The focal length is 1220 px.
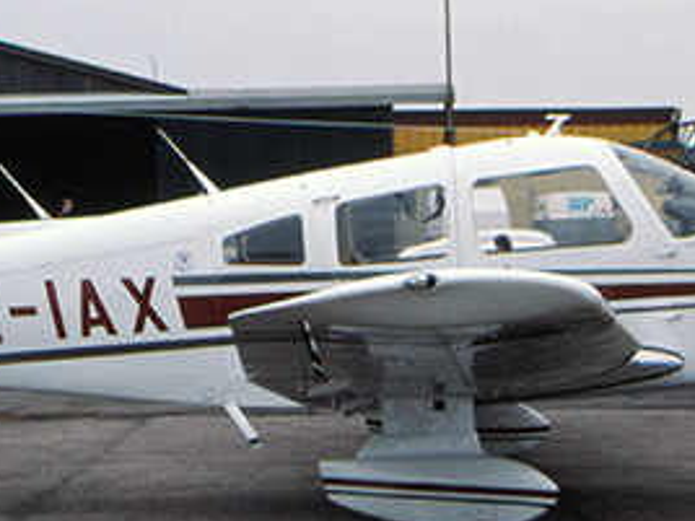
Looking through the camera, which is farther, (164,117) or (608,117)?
(608,117)

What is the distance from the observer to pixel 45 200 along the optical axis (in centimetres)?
2764

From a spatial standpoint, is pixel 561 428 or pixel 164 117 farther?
pixel 164 117

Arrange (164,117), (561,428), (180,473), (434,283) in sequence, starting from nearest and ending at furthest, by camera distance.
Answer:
1. (434,283)
2. (180,473)
3. (561,428)
4. (164,117)

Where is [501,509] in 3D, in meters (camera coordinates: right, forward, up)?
(0.71, 5.68, -1.15)

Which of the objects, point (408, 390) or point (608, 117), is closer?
point (408, 390)

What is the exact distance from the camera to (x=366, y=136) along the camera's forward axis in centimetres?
2226

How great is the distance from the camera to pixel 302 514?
21.5 ft

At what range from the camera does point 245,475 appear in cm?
754

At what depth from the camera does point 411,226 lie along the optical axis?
20.7ft

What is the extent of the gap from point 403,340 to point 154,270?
172 centimetres

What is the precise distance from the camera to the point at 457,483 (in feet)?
18.8

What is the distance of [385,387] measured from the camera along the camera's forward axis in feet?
19.6

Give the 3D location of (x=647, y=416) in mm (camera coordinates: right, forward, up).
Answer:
(2331, 9699, -1217)

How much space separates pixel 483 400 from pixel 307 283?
42.5 inches

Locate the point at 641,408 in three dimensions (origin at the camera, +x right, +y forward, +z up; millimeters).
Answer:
(2394, 10135, -1208)

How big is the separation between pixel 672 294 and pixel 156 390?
2.75 metres

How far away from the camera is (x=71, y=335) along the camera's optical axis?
6.51 metres

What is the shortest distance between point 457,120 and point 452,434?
113ft

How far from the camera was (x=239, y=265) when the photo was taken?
6.41 metres

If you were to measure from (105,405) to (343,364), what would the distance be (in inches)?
212

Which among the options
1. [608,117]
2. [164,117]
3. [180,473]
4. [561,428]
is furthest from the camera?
[608,117]

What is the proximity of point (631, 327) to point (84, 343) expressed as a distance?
9.43 feet
